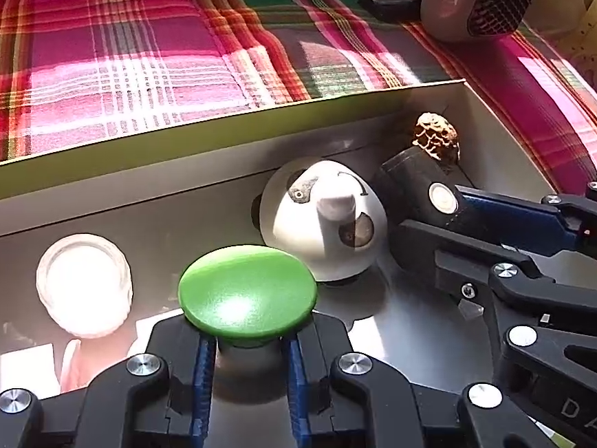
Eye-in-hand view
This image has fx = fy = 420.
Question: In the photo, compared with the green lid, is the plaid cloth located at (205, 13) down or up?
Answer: up

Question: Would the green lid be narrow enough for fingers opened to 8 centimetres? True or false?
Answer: true

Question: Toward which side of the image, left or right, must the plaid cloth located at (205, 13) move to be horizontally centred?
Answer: right

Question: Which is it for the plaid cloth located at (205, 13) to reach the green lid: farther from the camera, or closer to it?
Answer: closer

